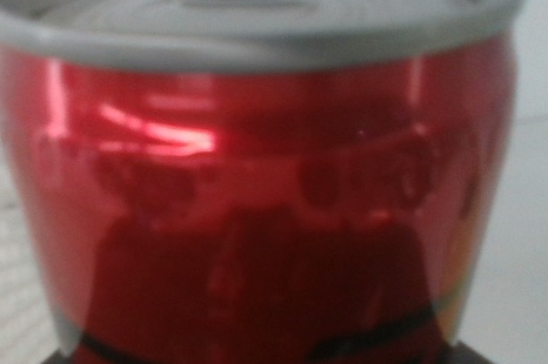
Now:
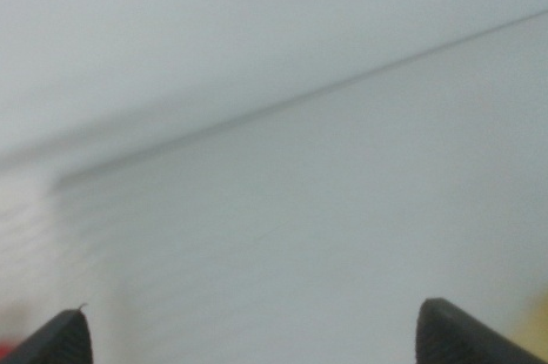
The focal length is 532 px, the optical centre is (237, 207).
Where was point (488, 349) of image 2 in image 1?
on the gripper
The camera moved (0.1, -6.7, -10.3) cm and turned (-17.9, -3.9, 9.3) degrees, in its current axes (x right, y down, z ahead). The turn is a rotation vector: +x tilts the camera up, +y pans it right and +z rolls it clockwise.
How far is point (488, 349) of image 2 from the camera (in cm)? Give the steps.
Same point in image 1: it moves with the camera, so can't triangulate
Depth by eye ~ 9.1 cm
